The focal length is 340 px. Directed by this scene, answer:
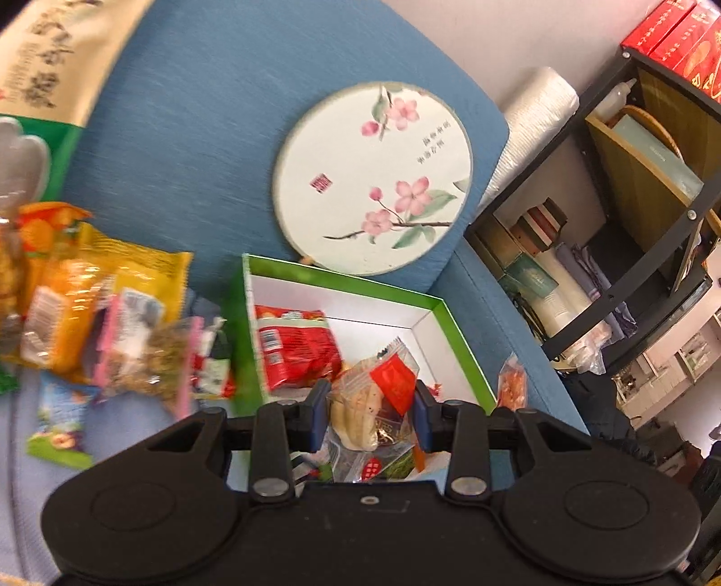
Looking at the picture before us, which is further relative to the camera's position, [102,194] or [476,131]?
[476,131]

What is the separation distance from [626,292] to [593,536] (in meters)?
0.45

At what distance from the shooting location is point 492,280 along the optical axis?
45.8cm

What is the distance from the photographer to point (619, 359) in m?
0.74

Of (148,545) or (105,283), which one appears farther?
(105,283)

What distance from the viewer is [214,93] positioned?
0.20m

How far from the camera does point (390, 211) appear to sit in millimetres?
320

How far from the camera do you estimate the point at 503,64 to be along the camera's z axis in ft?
1.16

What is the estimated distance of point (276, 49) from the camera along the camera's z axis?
0.656 ft

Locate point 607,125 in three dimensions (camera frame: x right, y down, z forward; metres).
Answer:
(0.415, -0.324, 0.411)

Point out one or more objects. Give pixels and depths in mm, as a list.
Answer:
- red snack bag [295, 347]: 292 mm
- red label [394, 382]: 135 mm
- green box [343, 282]: 348 mm
- round flower-print fan [374, 180]: 291 mm

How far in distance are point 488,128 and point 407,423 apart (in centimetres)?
37.9

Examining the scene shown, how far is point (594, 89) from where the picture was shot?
0.39 m

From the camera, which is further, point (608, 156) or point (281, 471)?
point (608, 156)

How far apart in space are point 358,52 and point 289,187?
5.50 inches

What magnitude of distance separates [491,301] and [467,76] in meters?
0.28

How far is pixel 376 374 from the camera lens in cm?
13.5

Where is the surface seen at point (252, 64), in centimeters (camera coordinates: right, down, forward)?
(-9.1, -19.1, 19.8)
